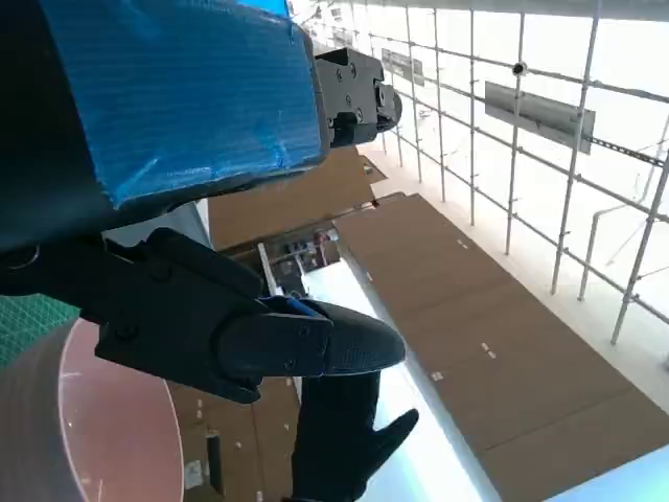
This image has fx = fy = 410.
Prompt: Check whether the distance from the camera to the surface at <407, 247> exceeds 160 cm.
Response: Yes.

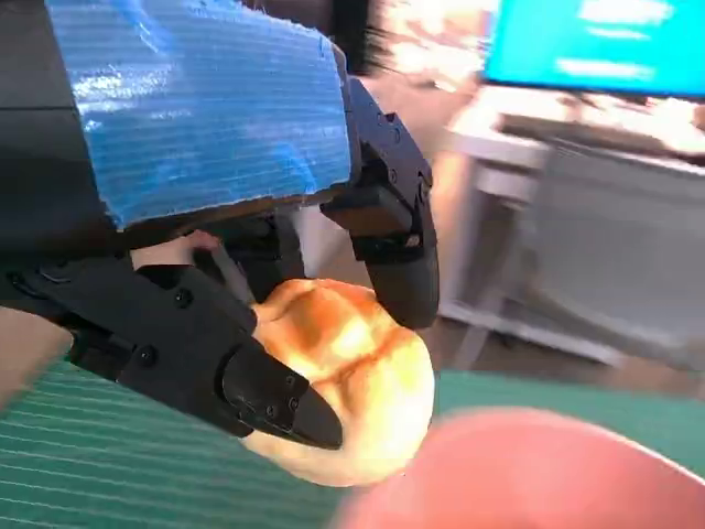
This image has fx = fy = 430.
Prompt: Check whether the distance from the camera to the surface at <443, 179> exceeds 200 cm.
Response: Yes.

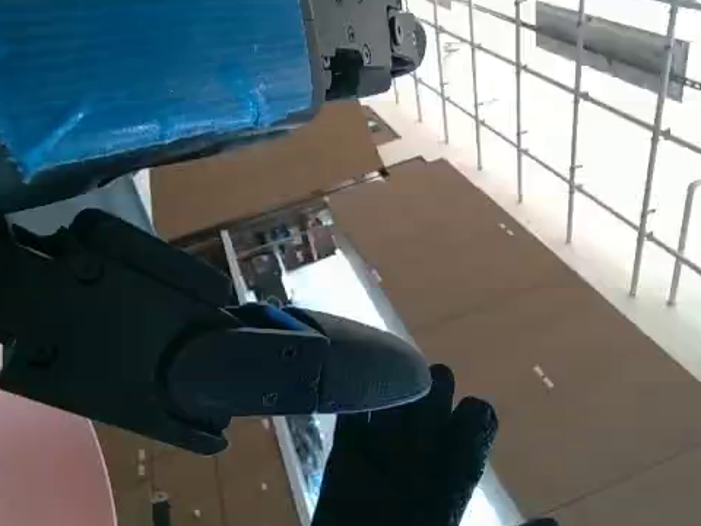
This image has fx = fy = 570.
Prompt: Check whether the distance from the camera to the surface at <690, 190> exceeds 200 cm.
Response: Yes.

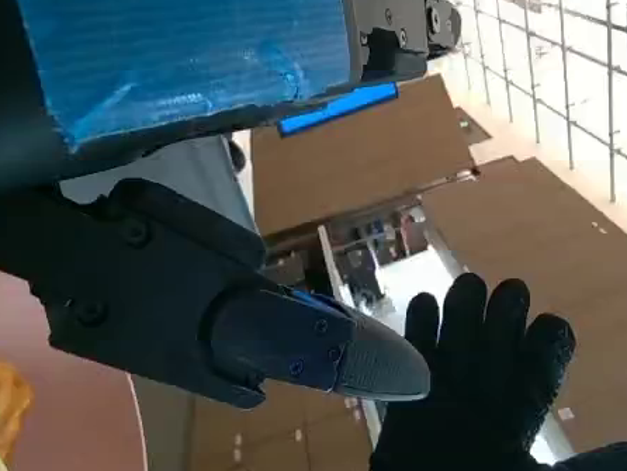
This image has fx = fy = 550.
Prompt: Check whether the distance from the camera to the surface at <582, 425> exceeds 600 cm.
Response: No.

